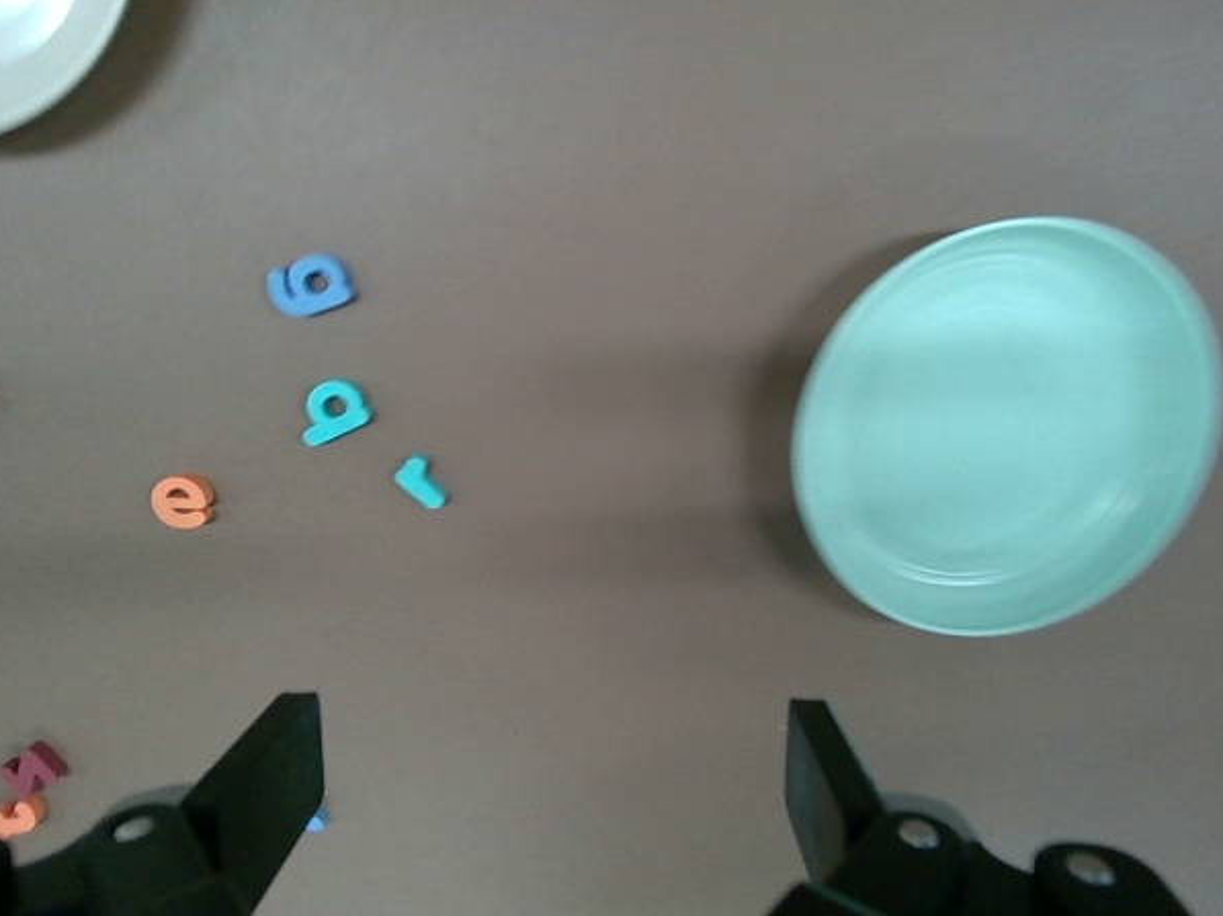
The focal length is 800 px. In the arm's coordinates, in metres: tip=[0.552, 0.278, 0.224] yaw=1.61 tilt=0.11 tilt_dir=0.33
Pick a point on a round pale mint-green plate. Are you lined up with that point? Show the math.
Round pale mint-green plate: pixel (1010, 412)
Going straight down, the gripper lands at: (570, 450)
Gap right in the image ~ 0.211 m
Gap up in the image ~ 0.015 m
Image right, in the arm's axes = (cos(yaw), sin(yaw)) = (cos(1.61), sin(1.61)) = (-0.039, 0.999)
Image up, in the arm's axes = (-sin(yaw), cos(yaw)) = (-0.999, -0.039)
Move = gap right * image right + gap up * image up = 0.211 * (-0.039, 0.999) + 0.015 * (-0.999, -0.039) = (-0.023, 0.210) m
New position = tip + move = (0.552, 0.278) + (-0.023, 0.210) = (0.529, 0.488) m
Length of the move = sqrt((-0.023)**2 + 0.210**2) = 0.211 m
Lined up (within 0.02 m)? 0.211 >= 0.02, so no
